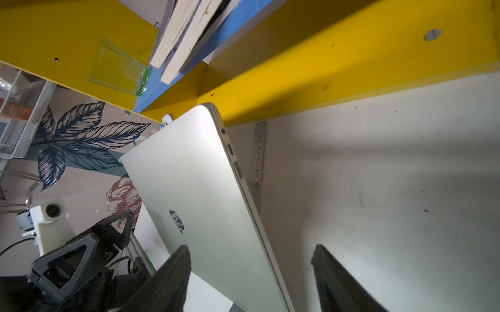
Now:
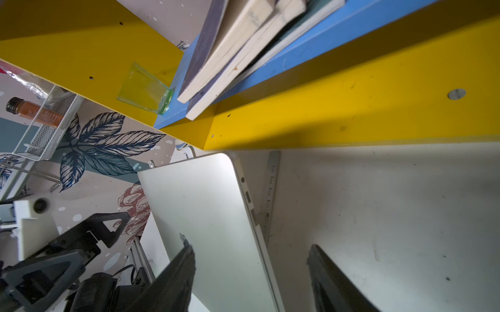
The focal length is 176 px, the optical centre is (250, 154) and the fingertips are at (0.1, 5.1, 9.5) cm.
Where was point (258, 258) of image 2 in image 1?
[246, 211]
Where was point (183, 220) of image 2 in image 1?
[170, 194]
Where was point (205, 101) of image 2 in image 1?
[179, 58]
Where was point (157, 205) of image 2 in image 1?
[142, 184]
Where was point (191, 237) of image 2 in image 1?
[180, 211]
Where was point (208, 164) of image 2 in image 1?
[187, 122]
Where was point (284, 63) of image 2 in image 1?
[256, 2]
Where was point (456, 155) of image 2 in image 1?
[433, 95]
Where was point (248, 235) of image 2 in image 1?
[235, 189]
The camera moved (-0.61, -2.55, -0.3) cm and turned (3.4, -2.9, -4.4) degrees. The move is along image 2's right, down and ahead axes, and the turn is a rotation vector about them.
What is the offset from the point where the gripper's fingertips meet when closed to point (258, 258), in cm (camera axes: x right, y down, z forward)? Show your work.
In image 1: (246, 211)
Lens distortion: small
Without the rotation = (246, 211) rotated by (-3.4, 2.9, 4.4) degrees = (250, 223)
Shift in y = 223 - 258 = -35 px
Pixels from centre = 223 - 154 = 69 px
Depth = (focal length * move down - pixels from centre * move ahead) / shift = (176 * (-2.55) - 69 * (-0.3)) / (-35) = (-448.8 - (-20.7)) / (-35) = -428.1 / (-35) = 12.2 cm
Right of the camera ≈ 0.5 cm
Down from the camera ≈ 6.8 cm
From the fingertips = (right, down, depth) - fingertips = (0.5, 6.8, 12.2) - (0.1, 5.1, 9.5) = (0.4, 1.7, 2.7) cm
Would the fingertips close on that exact spot? no
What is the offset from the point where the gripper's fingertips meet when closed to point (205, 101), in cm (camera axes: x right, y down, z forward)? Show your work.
In image 1: (179, 58)
Lens distortion: small
Without the rotation = (179, 58) rotated by (-3.4, 2.9, 4.4) degrees = (198, 68)
Shift in y = 68 - 101 = -33 px
Pixels from centre = 68 - 154 = -86 px
Depth = (focal length * move down - pixels from centre * move ahead) / shift = (176 * (-2.55) - (-86) * (-0.3)) / (-33) = (-448.8 - 25.8) / (-33) = -474.6 / (-33) = 14.4 cm
Right of the camera ≈ -3.7 cm
Down from the camera ≈ -4.1 cm
From the fingertips = (right, down, depth) - fingertips = (-3.7, -4.1, 14.4) - (0.1, 5.1, 9.5) = (-3.8, -9.2, 4.9) cm
Would the fingertips close on that exact spot? no
